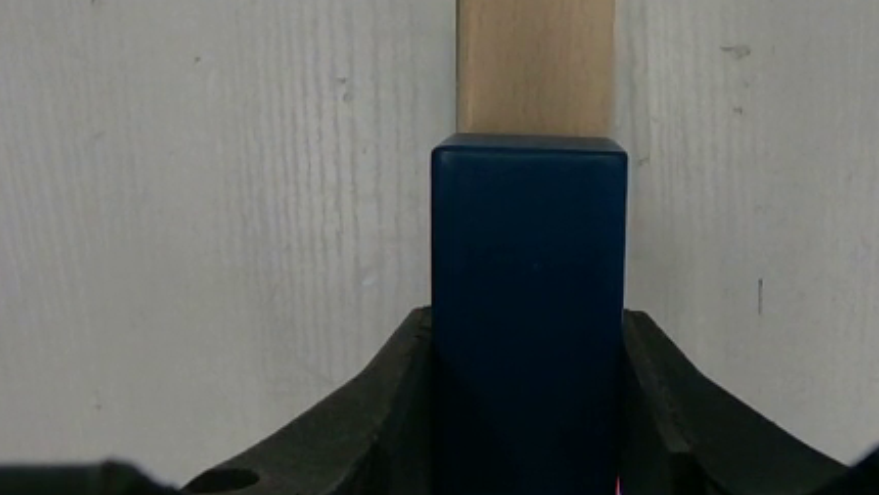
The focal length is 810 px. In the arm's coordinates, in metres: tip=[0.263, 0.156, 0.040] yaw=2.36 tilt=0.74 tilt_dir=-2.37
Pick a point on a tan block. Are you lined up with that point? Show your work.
Tan block: pixel (534, 52)
Spot straight below the gripper: (534, 307)
Error right in the picture ≈ 0.000 m
Error up in the picture ≈ 0.047 m
Picture right, in the arm's axes = (cos(yaw), sin(yaw)) = (cos(2.36), sin(2.36)) = (-0.710, 0.704)
Picture up, in the arm's axes = (-sin(yaw), cos(yaw)) = (-0.704, -0.710)
Move = error right × picture right + error up × picture up = 0.000 × (-0.710, 0.704) + 0.047 × (-0.704, -0.710) = (-0.033, -0.033) m
New position = tip + move = (0.263, 0.156) + (-0.033, -0.033) = (0.230, 0.123) m
Length of the move = √((-0.033)² + (-0.033)²) = 0.047 m
Lined up (within 0.02 m)? 0.047 ≥ 0.02, so no
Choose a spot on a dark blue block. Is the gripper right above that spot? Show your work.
Dark blue block: pixel (530, 301)
Spot straight below the gripper: (534, 307)
Error right in the picture ≈ 0.000 m
Error up in the picture ≈ 0.007 m
Picture right, in the arm's axes = (cos(yaw), sin(yaw)) = (cos(2.36), sin(2.36)) = (-0.710, 0.704)
Picture up, in the arm's axes = (-sin(yaw), cos(yaw)) = (-0.704, -0.710)
Move = error right × picture right + error up × picture up = 0.000 × (-0.710, 0.704) + 0.007 × (-0.704, -0.710) = (-0.005, -0.005) m
New position = tip + move = (0.263, 0.156) + (-0.005, -0.005) = (0.258, 0.151) m
Length of the move = √((-0.005)² + (-0.005)²) = 0.007 m
Lined up (within 0.02 m)? 0.007 < 0.02, so yes
